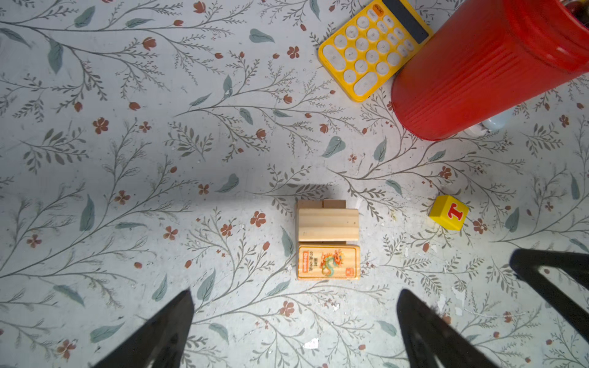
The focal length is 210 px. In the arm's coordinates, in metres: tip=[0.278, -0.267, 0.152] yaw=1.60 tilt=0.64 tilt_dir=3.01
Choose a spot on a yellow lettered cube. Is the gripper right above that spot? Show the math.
Yellow lettered cube: pixel (448, 212)
Going straight down, the gripper lands at: (278, 255)
Gap right in the picture ≈ 0.196 m
Gap up in the picture ≈ 0.042 m
Picture right, in the arm's axes = (cos(yaw), sin(yaw)) = (cos(1.60), sin(1.60)) = (-0.029, 1.000)
Picture up, in the arm's axes = (-sin(yaw), cos(yaw)) = (-1.000, -0.029)
Move = gap right × picture right + gap up × picture up = 0.196 × (-0.029, 1.000) + 0.042 × (-1.000, -0.029) = (-0.048, 0.195) m
Target = tip + move = (0.278, -0.267) + (-0.048, 0.195) = (0.230, -0.072) m
Distance to move = √((-0.048)² + 0.195²) = 0.201 m
Lined up (within 0.02 m)? 0.201 ≥ 0.02, so no
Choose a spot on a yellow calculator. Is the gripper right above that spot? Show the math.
Yellow calculator: pixel (365, 52)
Going straight down, the gripper lands at: (278, 255)
Gap right in the picture ≈ 0.108 m
Gap up in the picture ≈ 0.230 m
Picture right, in the arm's axes = (cos(yaw), sin(yaw)) = (cos(1.60), sin(1.60)) = (-0.029, 1.000)
Picture up, in the arm's axes = (-sin(yaw), cos(yaw)) = (-1.000, -0.029)
Move = gap right × picture right + gap up × picture up = 0.108 × (-0.029, 1.000) + 0.230 × (-1.000, -0.029) = (-0.233, 0.101) m
Target = tip + move = (0.278, -0.267) + (-0.233, 0.101) = (0.045, -0.166) m
Distance to move = √((-0.233)² + 0.101²) = 0.254 m
Lined up (within 0.02 m)? 0.254 ≥ 0.02, so no
